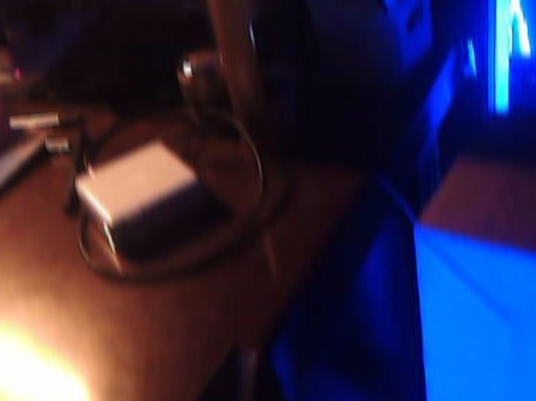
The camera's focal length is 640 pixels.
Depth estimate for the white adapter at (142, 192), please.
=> approximately 0.503 meters
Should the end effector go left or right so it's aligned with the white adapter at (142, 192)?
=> left
